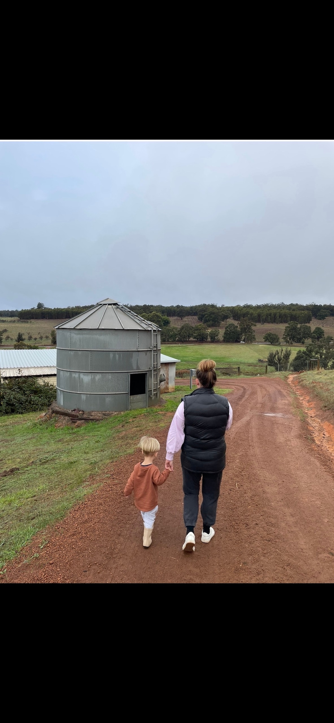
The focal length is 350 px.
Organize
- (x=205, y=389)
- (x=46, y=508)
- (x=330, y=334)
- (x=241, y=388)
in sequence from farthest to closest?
(x=330, y=334)
(x=241, y=388)
(x=46, y=508)
(x=205, y=389)

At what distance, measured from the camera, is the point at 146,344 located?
51.1ft

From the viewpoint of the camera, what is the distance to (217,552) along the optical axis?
3596 mm

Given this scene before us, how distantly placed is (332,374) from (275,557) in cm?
2065

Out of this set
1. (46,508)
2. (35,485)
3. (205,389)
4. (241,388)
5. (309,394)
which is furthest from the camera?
(241,388)

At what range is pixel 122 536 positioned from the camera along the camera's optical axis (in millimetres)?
4012

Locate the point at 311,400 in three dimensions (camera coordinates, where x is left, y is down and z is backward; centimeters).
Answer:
(-644, 173, -1551)

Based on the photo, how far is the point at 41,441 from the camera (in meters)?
12.4

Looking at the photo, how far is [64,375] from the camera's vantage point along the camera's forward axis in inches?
618

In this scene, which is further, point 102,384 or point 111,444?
point 102,384

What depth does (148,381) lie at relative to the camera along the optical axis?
51.3 ft

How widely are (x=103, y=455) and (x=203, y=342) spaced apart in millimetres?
57704

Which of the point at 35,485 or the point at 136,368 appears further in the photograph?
the point at 136,368

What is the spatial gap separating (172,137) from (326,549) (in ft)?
15.8

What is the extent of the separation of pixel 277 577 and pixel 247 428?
21.3 feet

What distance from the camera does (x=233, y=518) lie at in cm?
442

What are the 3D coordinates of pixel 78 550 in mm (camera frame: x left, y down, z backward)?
(960, 2064, -3787)

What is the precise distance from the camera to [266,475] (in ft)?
19.6

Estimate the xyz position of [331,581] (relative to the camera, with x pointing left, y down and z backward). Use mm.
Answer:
(-1523, 2040, -3221)

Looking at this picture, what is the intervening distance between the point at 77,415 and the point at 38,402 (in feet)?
31.2

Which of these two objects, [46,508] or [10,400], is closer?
[46,508]

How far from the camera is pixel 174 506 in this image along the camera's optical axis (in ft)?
15.7

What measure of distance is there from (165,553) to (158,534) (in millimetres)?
447
